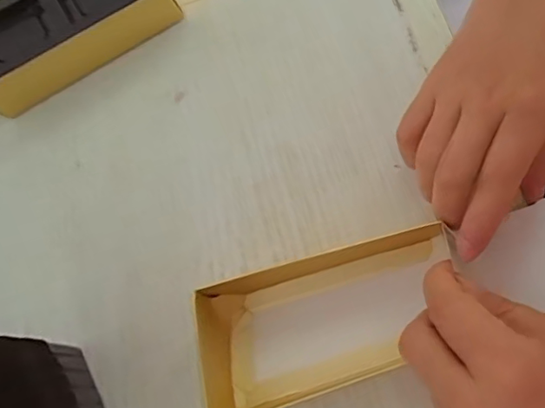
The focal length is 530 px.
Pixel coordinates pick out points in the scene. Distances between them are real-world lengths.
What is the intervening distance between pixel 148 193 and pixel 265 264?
7.7 cm

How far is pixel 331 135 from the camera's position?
0.955ft

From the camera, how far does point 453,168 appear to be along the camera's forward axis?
0.709 feet

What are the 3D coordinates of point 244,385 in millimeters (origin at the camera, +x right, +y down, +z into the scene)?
(-9, 81, 267)

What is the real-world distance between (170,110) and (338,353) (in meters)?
0.165

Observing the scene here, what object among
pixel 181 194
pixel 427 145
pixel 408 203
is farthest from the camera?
pixel 181 194

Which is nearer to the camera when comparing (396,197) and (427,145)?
(427,145)

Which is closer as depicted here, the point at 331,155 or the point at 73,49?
the point at 331,155

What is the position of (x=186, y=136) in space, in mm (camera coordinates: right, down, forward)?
(-45, -39, 314)

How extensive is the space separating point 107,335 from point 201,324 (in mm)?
64

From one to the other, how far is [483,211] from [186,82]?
0.194 m

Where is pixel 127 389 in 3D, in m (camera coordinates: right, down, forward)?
(-0.062, 0.083, 0.285)

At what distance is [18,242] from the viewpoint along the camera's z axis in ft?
1.065

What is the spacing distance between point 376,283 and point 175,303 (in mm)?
99

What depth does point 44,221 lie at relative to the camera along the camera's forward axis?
1.064ft

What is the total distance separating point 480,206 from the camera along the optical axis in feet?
0.697

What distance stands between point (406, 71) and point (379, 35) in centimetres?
3.2

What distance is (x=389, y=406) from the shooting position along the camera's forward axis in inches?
9.66

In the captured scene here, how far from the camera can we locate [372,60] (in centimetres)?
30.0

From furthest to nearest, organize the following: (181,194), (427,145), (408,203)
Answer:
1. (181,194)
2. (408,203)
3. (427,145)

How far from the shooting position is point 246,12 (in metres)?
0.330

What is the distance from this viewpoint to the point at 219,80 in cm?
32.0

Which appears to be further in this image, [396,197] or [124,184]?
[124,184]
